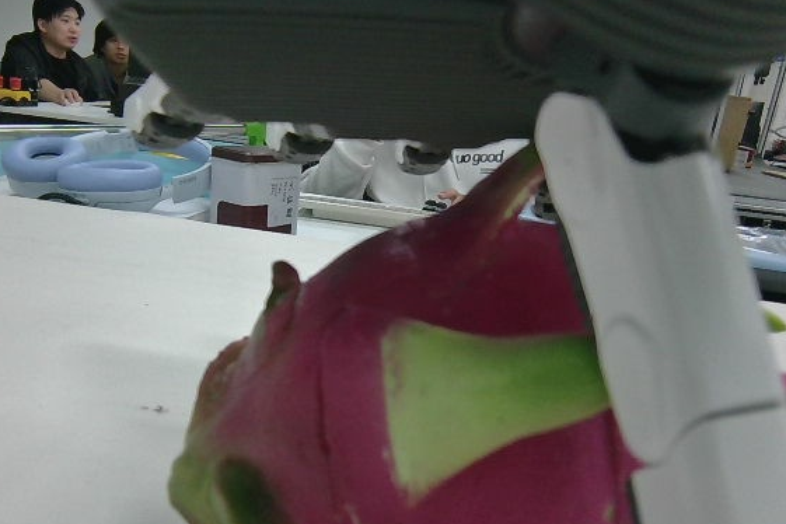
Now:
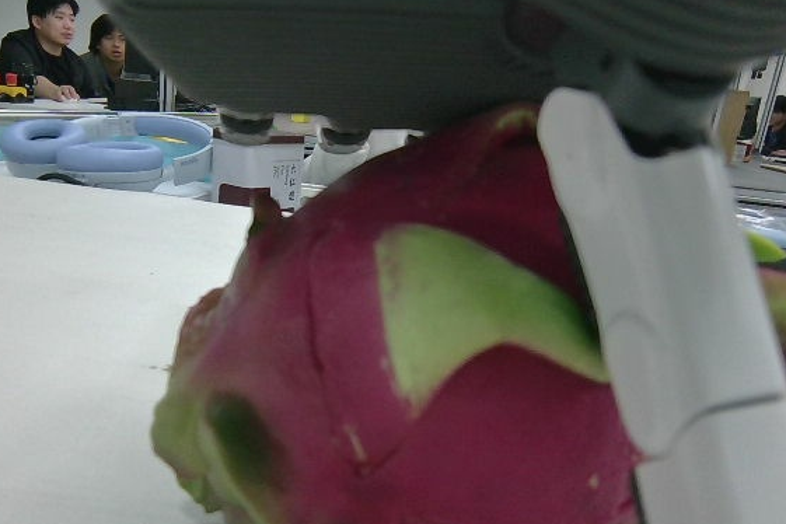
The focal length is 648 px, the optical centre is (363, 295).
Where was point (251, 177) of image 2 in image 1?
[249, 195]
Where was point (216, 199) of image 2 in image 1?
[214, 218]
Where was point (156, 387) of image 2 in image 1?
[146, 429]
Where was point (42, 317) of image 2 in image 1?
[39, 353]
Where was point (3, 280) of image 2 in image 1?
[2, 313]
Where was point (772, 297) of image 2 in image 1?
hidden
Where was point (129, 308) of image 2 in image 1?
[124, 343]
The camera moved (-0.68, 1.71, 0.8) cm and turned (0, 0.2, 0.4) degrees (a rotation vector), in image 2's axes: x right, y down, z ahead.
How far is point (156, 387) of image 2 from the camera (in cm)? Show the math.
Same point in image 1: (146, 429)
Lens distortion: small
Corrected for the turn = (146, 429) rotated by (0, -0.2, -0.4) degrees = (144, 431)
Shift in y = 431 - 387 = 44 px
Pixels from centre = 431 - 295 = 136 px
Depth = (focal length * move down - pixels from centre * move ahead) / shift = (648 * 1.71 - 136 * 0.8) / 44 = (1108.08 - 108.8) / 44 = 999.28 / 44 = 22.7 cm
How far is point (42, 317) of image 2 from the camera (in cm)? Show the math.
Same point in image 1: (39, 353)
Lens distortion: small
Corrected for the turn = (39, 353) rotated by (0, -0.2, -0.4) degrees = (37, 355)
Shift in y = 355 - 317 = 38 px
Pixels from centre = 355 - 295 = 60 px
Depth = (focal length * move down - pixels from centre * move ahead) / shift = (648 * 1.71 - 60 * 0.8) / 38 = (1108.08 - 48) / 38 = 1060.08 / 38 = 27.9 cm
